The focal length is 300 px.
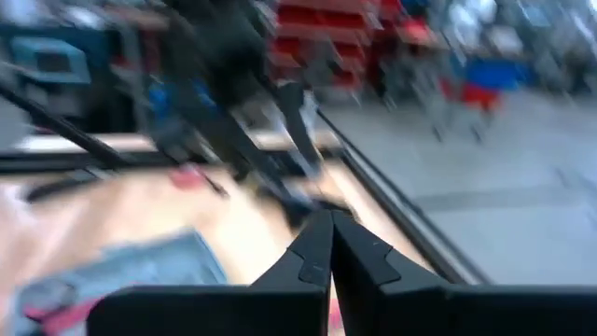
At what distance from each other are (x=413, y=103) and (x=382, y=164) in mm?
1547

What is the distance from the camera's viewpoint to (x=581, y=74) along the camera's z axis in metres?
4.014

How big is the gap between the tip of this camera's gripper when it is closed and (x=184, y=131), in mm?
183

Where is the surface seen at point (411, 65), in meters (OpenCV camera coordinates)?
(1.321, -1.247, 3.620)

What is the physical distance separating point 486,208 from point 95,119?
2469mm

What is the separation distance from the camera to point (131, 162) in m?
0.615

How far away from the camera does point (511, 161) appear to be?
2894 mm

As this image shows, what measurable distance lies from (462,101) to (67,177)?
3.280m

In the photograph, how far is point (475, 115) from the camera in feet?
10.800

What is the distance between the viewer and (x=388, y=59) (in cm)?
359.6

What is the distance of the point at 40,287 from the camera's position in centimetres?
33.9

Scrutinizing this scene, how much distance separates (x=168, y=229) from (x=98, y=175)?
234 mm

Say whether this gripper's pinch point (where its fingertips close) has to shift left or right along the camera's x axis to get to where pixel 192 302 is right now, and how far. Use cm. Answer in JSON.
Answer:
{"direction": "left", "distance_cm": 2.3}

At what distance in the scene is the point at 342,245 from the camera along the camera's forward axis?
8.1cm

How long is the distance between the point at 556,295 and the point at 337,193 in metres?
0.580

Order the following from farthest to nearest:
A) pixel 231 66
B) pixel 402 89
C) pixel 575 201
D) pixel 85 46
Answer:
pixel 402 89
pixel 575 201
pixel 85 46
pixel 231 66

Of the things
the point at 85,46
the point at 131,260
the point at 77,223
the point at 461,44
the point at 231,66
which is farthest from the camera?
the point at 461,44

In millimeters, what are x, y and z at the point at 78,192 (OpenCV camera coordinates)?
(-395, 40, 532)

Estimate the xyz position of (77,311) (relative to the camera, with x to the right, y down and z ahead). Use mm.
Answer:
(-235, 149, 316)

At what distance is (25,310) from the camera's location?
31.4cm

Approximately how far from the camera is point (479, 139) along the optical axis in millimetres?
3271

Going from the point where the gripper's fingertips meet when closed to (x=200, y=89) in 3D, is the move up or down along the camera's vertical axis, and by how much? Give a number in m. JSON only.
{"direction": "up", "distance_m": 0.084}

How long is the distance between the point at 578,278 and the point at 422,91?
2.491m

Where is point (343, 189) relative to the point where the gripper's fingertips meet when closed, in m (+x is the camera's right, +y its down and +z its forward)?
(0.077, 0.023, 0.518)

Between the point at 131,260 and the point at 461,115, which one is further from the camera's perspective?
the point at 461,115

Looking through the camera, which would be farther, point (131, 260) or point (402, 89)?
point (402, 89)
